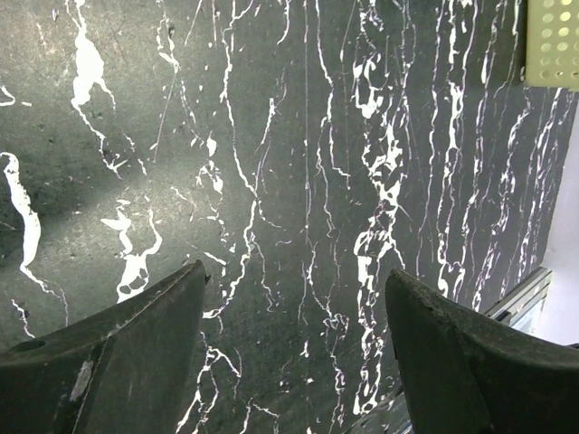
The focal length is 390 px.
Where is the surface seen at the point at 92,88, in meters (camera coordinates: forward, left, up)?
(0.170, 0.085, 0.056)

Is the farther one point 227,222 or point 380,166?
point 380,166

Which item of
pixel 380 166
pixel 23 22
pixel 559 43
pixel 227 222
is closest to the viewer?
pixel 23 22

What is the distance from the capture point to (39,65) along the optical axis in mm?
156

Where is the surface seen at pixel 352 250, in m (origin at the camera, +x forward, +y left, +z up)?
(0.320, -0.052, -0.027)

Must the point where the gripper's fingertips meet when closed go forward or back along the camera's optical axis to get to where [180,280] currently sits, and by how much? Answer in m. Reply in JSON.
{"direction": "back", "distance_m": 0.029}

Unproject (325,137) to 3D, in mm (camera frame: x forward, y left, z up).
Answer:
(268, -25, 54)

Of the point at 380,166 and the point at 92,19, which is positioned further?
the point at 380,166

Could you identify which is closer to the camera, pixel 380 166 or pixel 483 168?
pixel 380 166

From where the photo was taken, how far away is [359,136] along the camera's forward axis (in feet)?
0.95

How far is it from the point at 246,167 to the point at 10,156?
114 mm

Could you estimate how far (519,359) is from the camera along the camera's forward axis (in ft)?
0.18

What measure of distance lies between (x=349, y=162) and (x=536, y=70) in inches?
11.92

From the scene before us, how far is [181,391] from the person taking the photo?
121mm

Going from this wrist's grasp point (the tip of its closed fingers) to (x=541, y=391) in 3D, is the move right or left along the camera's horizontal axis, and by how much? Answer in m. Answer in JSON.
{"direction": "right", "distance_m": 0.032}

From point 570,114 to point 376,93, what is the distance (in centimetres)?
49.8

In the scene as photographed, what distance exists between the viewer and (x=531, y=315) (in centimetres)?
74.4

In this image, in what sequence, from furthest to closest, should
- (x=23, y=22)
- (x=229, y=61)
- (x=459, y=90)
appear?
(x=459, y=90), (x=229, y=61), (x=23, y=22)

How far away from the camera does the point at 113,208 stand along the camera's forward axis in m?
0.19

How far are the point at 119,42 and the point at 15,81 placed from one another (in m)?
0.04

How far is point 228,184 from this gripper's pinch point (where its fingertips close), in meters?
0.09

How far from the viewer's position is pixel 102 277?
0.19 m

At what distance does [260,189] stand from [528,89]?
0.41 meters

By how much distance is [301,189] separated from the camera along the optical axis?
0.27 meters

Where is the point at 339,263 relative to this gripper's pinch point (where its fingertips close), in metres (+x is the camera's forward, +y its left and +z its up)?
(0.165, -0.039, -0.017)

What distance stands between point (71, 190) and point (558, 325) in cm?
94.7

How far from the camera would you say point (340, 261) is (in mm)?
314
